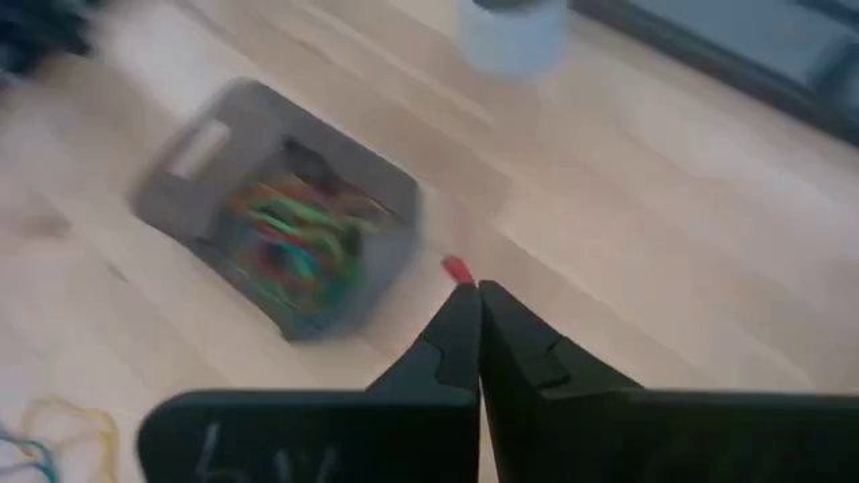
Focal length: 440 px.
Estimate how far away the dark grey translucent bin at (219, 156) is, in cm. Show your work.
Physical size ≈ 20.3 cm
Edges: (180, 132), (387, 286)
Size in pixels = √((387 − 180)² + (286 − 132)²) = 258 px
Distance = focal length × physical size / size in pixels = 440 × 20.3 / 258 = 34.6 cm
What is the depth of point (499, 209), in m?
0.381
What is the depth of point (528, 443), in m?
0.065
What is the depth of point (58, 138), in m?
0.448
